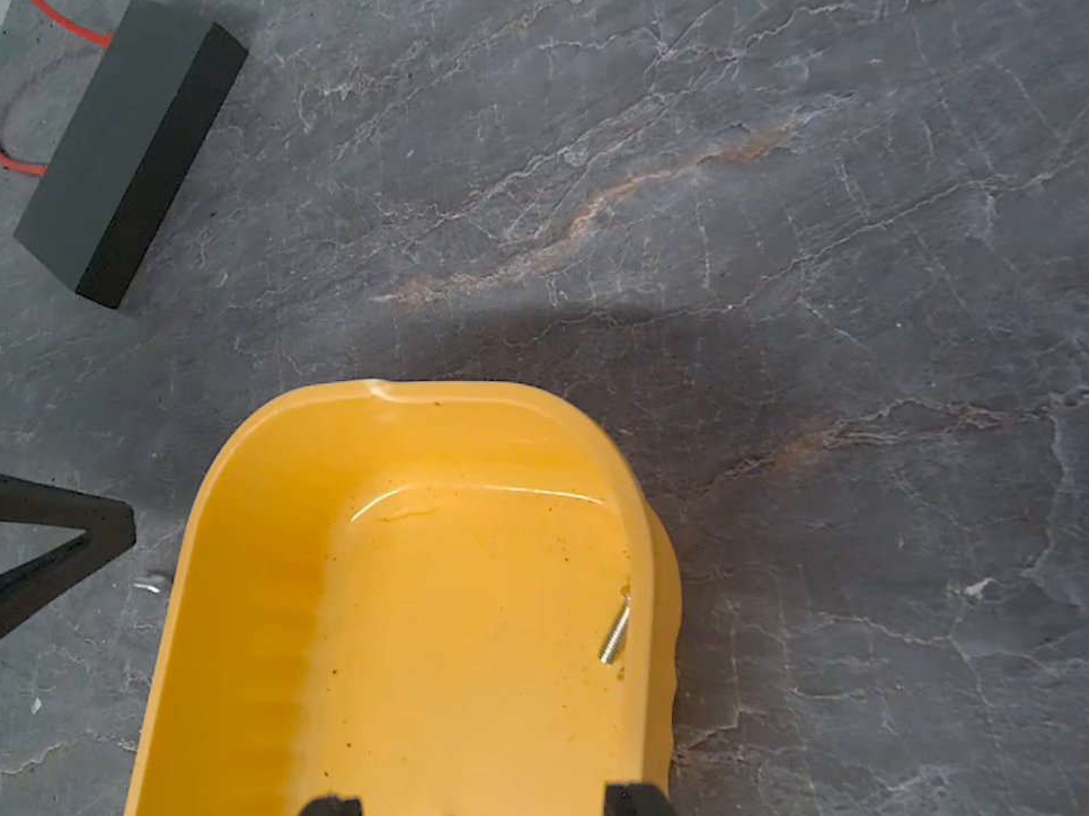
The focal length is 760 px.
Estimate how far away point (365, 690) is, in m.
0.283
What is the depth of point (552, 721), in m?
0.244
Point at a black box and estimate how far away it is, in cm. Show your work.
Location: (171, 61)
Edge pixels: (60, 279), (195, 14)
Size in the image = sqrt((195 - 60)**2 + (279 - 14)**2) = 297 px
True size ~ 16.0 cm
Depth = focal length * true size / size in the image = 760 * 16.0 / 297 = 40.9 cm
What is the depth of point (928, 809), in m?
0.192
